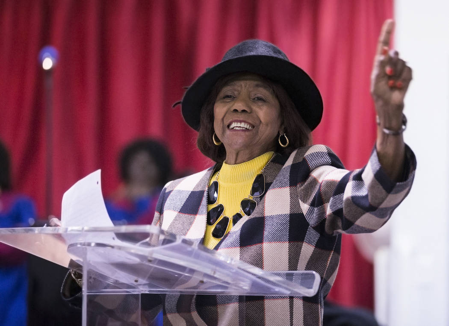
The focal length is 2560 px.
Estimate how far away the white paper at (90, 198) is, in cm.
506.2
